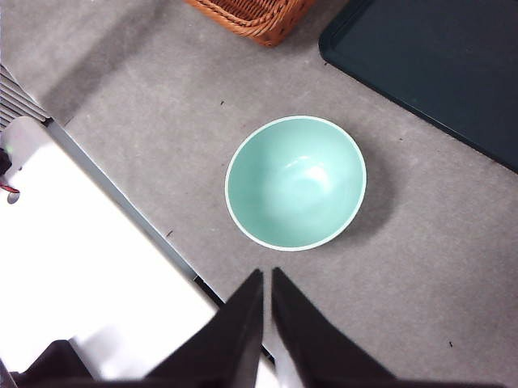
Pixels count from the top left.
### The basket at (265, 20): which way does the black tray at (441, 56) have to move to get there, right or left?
Left

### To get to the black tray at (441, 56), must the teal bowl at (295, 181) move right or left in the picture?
Right

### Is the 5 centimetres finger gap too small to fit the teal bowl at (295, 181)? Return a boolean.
True

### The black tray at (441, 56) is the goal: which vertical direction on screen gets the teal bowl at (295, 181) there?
Up

